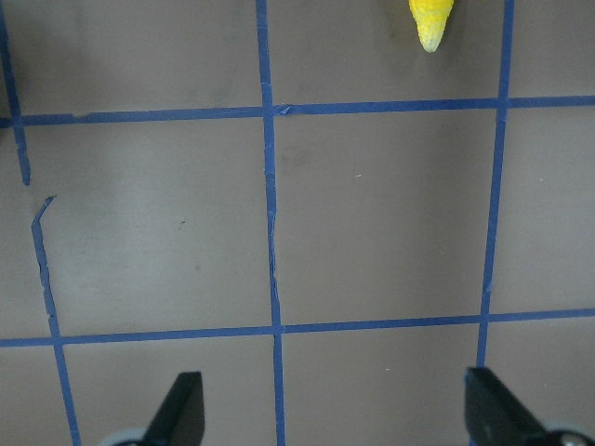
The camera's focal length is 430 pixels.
| Euclidean the spot at pixel x=529, y=118–the spot at pixel x=222, y=288 (cm) | 37 |
| farther from lens, the spot at pixel x=92, y=335 or the spot at pixel x=85, y=55 | spot at pixel x=92, y=335 |
| the spot at pixel x=529, y=118 range from camera (cm) | 44 |
| the spot at pixel x=295, y=381 ↔ the spot at pixel x=92, y=335 distance (cm) | 23 |
